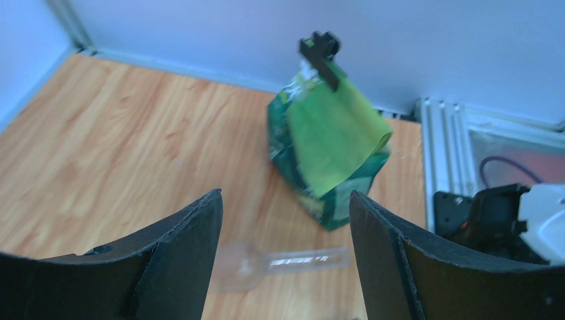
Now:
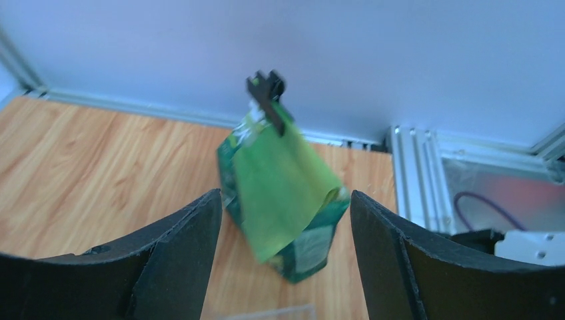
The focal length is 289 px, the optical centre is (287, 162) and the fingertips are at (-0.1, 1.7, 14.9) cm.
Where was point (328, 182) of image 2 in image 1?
[381, 129]
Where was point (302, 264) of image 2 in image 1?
[340, 212]
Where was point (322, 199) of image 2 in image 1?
[375, 143]
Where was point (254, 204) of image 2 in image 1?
[309, 149]
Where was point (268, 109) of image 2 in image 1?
[322, 67]
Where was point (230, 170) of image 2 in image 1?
[280, 123]
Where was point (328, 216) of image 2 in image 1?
[367, 169]
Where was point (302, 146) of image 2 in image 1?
[357, 99]
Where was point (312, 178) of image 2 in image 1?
[366, 125]
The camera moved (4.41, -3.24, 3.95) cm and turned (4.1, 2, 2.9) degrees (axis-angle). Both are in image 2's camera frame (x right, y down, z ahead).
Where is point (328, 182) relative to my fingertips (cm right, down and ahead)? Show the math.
Match in image 1: (381, 129)
Lens distortion: small
Without the rotation = (381, 129) rotated by (-4.1, -2, -2.9) degrees = (368, 146)
Shift in x = 368 − 328 = 40 px
Pixels from centre = 368 − 287 = 81 px
Depth = (focal length × move right − pixels from centre × move ahead) ÷ shift = (289 × 4.41 − 81 × 3.95) ÷ 40 = (1274.49 − 319.95) ÷ 40 = 954.54 ÷ 40 = 23.9 cm
Right of the camera = (x − centre x) × depth ÷ focal length = (328 − 287) × 23.9 ÷ 289 = 3.4 cm
Down from the camera = (y − centre y) × depth ÷ focal length = (182 − 162) × 23.9 ÷ 289 = 1.7 cm
Offset = (right, down, depth) − fingertips = (3.4, 1.7, 23.9) − (-0.1, 1.7, 14.9) = (3.5, 0.0, 9.0) cm
Between the fingers? no
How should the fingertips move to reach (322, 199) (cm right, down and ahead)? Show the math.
Match in image 1: (375, 143)
Lens distortion: small
Without the rotation = (375, 143) rotated by (-4.1, -2, -2.9) degrees = (363, 160)
Shift in x = 363 − 322 = 41 px
Pixels from centre = 363 − 287 = 76 px
Depth = (focal length × move right − pixels from centre × move ahead) ÷ shift = (289 × 4.41 − 76 × 3.95) ÷ 41 = (1274.49 − 300.2) ÷ 41 = 974.29 ÷ 41 = 23.8 cm
Right of the camera = (x − centre x) × depth ÷ focal length = (322 − 287) × 23.8 ÷ 289 = 2.9 cm
Down from the camera = (y − centre y) × depth ÷ focal length = (199 − 162) × 23.8 ÷ 289 = 3.0 cm
Offset = (right, down, depth) − fingertips = (2.9, 3.0, 23.8) − (-0.1, 1.7, 14.9) = (3.0, 1.3, 8.9) cm
Between the fingers? no
